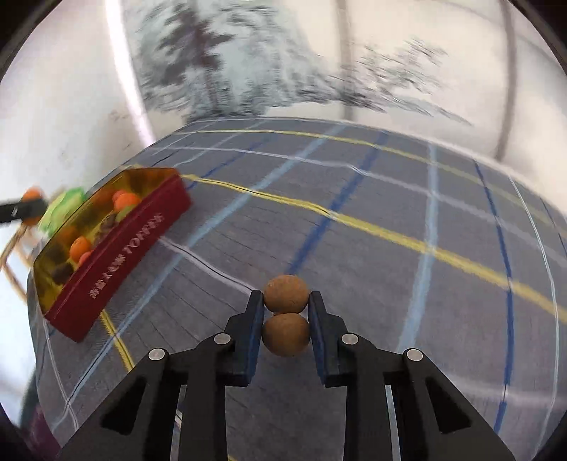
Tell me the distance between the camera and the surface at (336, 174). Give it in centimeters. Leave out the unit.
27.5
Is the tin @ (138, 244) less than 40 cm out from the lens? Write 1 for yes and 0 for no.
1
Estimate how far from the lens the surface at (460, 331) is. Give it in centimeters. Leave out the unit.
11.2
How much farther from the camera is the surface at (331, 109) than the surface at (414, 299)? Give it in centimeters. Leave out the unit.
43.7
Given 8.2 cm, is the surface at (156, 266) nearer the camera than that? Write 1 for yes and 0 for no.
0
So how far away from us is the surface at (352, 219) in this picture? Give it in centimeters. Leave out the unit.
21.0
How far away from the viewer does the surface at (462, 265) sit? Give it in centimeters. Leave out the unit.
15.2
